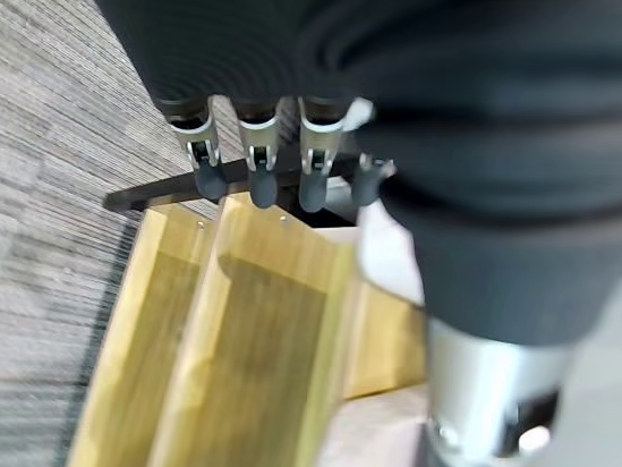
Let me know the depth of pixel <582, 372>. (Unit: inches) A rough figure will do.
12 inches
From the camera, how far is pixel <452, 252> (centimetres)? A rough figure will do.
6 centimetres
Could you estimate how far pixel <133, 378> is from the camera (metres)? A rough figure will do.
0.45 metres
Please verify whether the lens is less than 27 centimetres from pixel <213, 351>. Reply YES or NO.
NO
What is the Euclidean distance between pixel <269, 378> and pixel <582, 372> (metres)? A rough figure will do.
0.31 metres
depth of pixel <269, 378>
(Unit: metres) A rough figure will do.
0.38 metres
